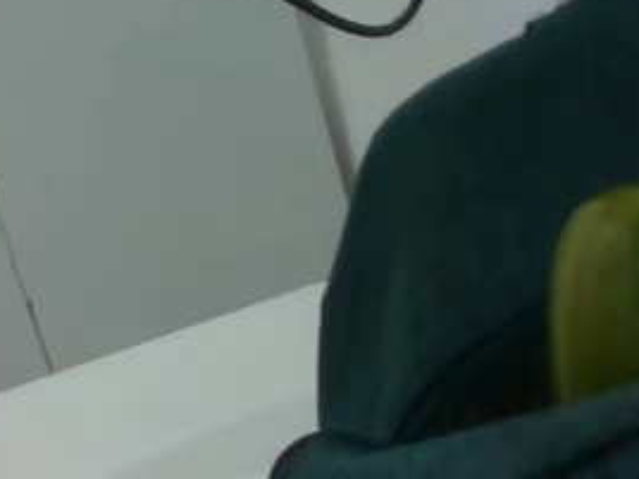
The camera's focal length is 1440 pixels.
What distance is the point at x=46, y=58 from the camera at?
63.6 inches.
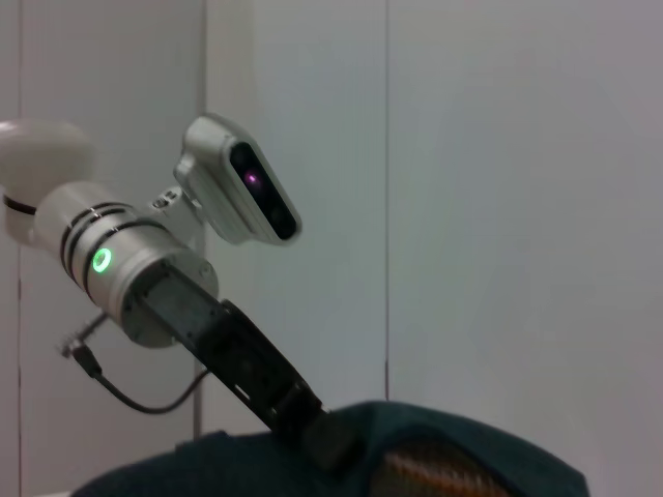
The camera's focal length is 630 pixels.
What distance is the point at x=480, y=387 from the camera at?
23.3 inches.
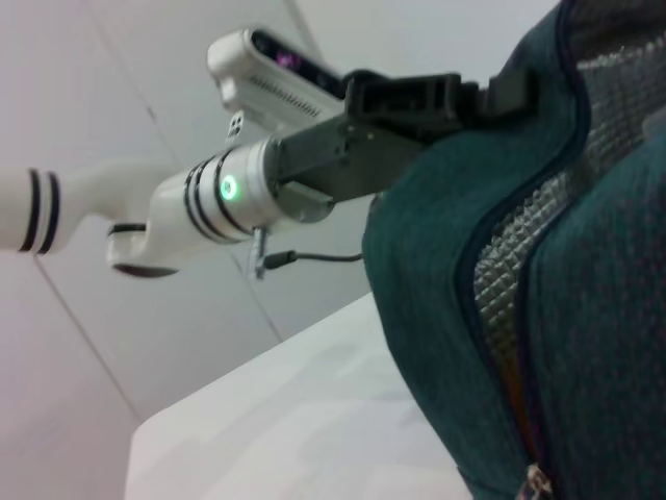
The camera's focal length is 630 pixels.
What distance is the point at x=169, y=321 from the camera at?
61.5 inches.
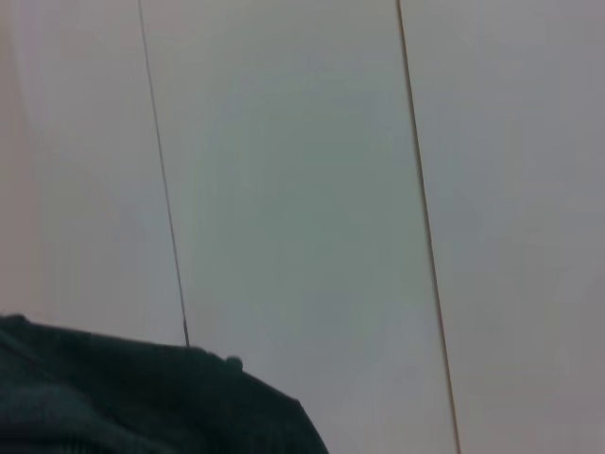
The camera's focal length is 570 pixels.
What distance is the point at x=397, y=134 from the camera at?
20.0 inches.
